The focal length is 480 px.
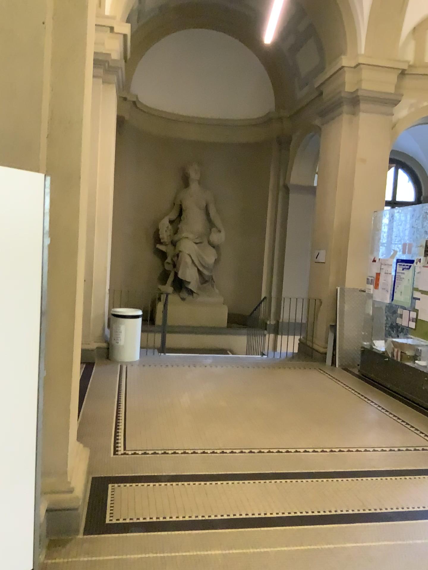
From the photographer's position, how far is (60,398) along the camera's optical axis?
2.78m

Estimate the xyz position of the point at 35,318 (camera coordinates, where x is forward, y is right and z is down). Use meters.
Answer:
(2.05, -0.76, 0.17)

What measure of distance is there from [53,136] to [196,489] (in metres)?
2.46

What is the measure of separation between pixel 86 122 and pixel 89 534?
237 centimetres

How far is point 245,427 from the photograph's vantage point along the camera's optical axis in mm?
4473

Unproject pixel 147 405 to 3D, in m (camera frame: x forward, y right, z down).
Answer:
(4.95, -0.69, 1.32)

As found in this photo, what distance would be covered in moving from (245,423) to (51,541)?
2343 mm

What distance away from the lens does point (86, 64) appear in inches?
105

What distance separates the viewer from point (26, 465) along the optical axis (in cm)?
211

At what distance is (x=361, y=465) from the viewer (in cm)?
381

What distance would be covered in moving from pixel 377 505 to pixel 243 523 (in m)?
0.98

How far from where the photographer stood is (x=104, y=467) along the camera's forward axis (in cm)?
352

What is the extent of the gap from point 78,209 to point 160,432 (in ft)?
7.77

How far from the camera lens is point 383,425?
15.6ft

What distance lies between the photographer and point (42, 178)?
6.77 ft

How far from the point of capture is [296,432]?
4422mm

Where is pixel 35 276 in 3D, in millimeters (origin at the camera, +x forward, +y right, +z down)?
(2061, -769, -11)

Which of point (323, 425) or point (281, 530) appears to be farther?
point (323, 425)

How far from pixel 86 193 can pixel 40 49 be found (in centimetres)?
86
